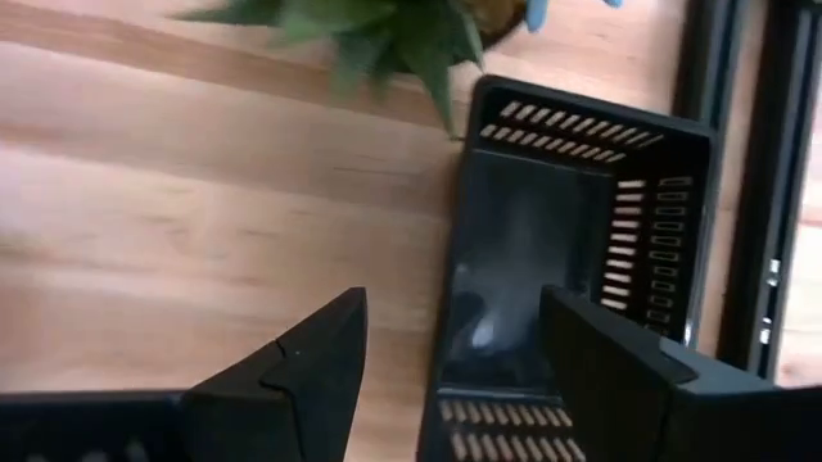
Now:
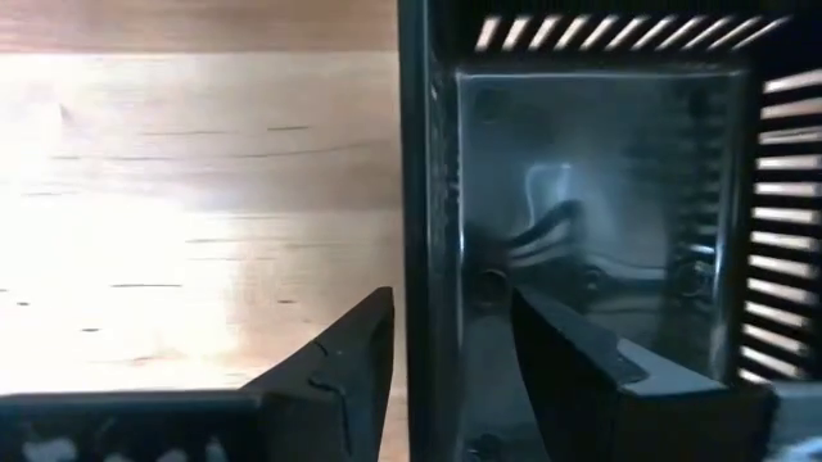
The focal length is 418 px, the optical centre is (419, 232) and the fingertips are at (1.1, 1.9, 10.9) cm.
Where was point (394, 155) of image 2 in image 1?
[425, 186]
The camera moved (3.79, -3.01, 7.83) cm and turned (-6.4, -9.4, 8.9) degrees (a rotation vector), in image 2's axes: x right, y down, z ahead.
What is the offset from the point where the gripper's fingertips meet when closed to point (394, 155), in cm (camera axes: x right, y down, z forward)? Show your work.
Same point in image 1: (425, 186)
Lens distortion: small
Without the rotation = (425, 186) rotated by (6.4, 9.4, -8.9) degrees = (484, 131)
Disparity in x = 484 - 394 = 90 px
Pixels from centre = 484 - 419 = 65 px
Depth = (focal length · move right - pixels from centre · move ahead) / disparity = (418 · 3.79 - 65 · 7.83) / 90 = (1584.22 - 508.95) / 90 = 1075.27 / 90 = 11.9 cm
Right of the camera = (x - centre x) · depth / focal length = (394 - 419) · 11.9 / 418 = -0.7 cm
Down from the camera = (y - centre y) · depth / focal length = (155 - 232) · 11.9 / 418 = -2.2 cm
Offset = (right, down, depth) - fingertips = (-0.7, -2.2, 11.9) - (1.1, 1.9, 10.9) = (-1.8, -4.1, 1.0) cm
Is that point where the fingertips would close? no
